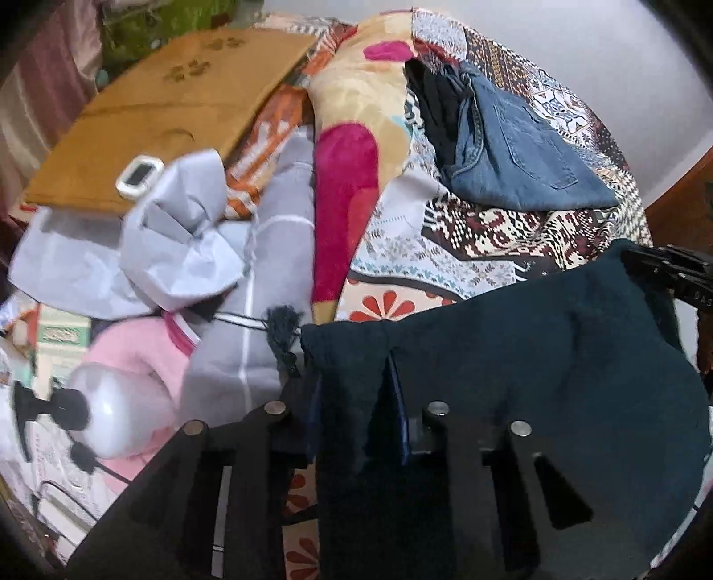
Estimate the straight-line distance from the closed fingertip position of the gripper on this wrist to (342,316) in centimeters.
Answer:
3.9

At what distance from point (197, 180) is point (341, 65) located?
12.22 inches

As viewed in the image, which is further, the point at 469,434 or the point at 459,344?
the point at 459,344

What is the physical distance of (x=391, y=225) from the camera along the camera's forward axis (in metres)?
0.196

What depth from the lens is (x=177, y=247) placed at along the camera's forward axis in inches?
6.81

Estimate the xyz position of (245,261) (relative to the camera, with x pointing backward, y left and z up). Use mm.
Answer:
(-177, 77, 18)

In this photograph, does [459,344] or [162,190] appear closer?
[459,344]

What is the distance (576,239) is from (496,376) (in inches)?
8.92

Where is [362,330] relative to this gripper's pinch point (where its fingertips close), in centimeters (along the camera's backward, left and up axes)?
(1.8, -0.3, 1.7)

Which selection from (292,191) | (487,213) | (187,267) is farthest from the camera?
(487,213)

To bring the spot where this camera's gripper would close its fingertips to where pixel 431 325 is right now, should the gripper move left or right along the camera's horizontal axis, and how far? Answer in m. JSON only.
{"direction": "right", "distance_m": 0.033}

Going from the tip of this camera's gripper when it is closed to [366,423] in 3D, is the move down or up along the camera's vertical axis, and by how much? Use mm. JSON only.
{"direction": "down", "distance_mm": 18}

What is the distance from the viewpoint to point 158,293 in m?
0.165

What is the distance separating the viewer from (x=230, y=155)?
0.229 meters

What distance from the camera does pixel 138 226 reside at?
0.138m

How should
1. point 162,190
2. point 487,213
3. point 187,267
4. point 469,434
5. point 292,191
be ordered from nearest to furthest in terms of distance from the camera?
point 469,434
point 162,190
point 187,267
point 292,191
point 487,213

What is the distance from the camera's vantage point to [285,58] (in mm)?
311

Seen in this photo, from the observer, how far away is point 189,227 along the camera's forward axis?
0.189 m

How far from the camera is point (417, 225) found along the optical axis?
0.659 feet

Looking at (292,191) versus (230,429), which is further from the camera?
(292,191)

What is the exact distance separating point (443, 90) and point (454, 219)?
248mm

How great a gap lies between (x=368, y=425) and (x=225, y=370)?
0.293ft

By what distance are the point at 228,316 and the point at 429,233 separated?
0.499 feet

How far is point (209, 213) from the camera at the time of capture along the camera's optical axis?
0.203 meters

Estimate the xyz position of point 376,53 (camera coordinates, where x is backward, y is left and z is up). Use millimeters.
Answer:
(-339, -32, 397)

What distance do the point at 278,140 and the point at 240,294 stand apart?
220 millimetres

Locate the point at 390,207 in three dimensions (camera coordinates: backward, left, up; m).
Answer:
(-0.199, -0.025, 0.060)
